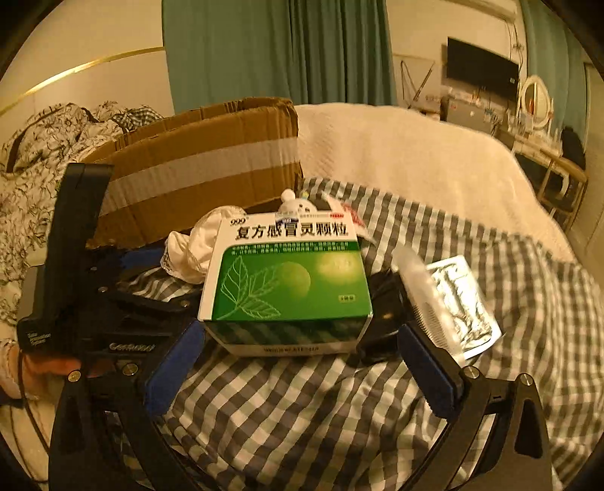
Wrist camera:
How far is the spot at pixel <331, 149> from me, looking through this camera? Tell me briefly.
Along the camera's viewing axis, the spot at pixel <331, 149> is 0.384m out.

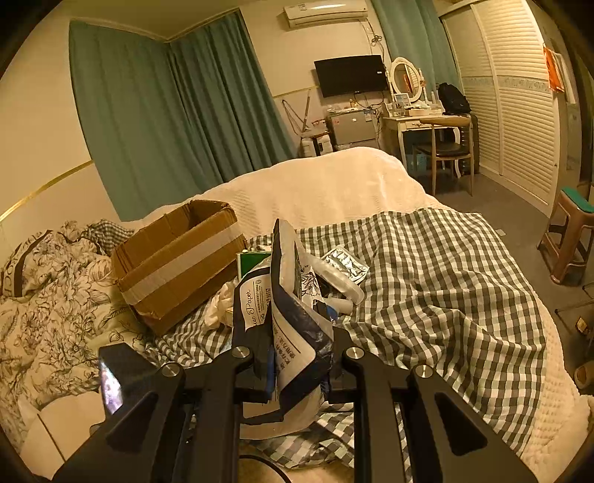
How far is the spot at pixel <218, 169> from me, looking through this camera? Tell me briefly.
Along the camera's viewing axis, the spot at pixel <218, 169> is 2.557m out.

